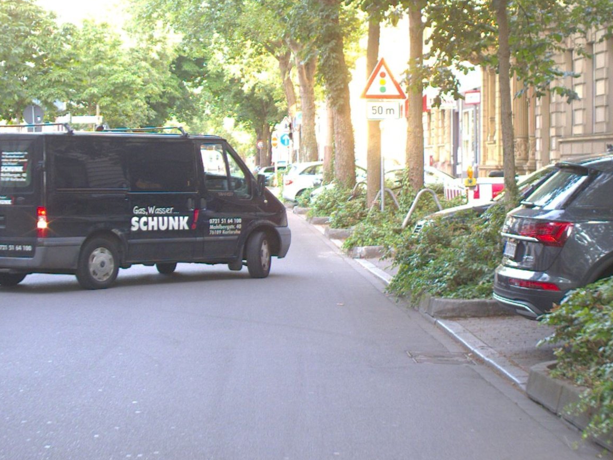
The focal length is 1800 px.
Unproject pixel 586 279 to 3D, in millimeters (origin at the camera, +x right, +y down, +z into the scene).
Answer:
(2081, 364, 13514)

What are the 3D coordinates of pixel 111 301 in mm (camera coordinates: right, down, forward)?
(-2239, 812, 20700)

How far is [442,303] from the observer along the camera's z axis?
1887cm

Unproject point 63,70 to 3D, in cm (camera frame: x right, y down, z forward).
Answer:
(-699, -456, 5178)

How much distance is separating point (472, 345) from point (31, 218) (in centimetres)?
753

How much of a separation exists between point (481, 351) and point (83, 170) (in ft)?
25.3

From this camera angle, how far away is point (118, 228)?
2249cm

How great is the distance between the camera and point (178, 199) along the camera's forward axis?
2292cm

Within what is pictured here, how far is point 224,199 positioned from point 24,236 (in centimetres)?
293

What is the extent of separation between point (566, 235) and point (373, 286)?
9608mm

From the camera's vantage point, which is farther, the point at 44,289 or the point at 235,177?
the point at 235,177

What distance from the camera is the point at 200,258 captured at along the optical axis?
77.4 ft

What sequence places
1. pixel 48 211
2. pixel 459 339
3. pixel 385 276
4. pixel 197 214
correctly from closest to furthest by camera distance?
pixel 459 339 < pixel 48 211 < pixel 197 214 < pixel 385 276

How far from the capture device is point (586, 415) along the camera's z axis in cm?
1051

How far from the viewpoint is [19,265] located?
72.4 feet

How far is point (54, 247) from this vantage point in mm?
21645

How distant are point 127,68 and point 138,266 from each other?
56888 millimetres

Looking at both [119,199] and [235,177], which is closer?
[119,199]

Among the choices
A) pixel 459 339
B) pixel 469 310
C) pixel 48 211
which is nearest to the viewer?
pixel 459 339

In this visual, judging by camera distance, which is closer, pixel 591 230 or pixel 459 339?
pixel 591 230

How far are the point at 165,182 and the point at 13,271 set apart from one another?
2244 millimetres

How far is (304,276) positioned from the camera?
982 inches

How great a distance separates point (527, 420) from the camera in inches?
448
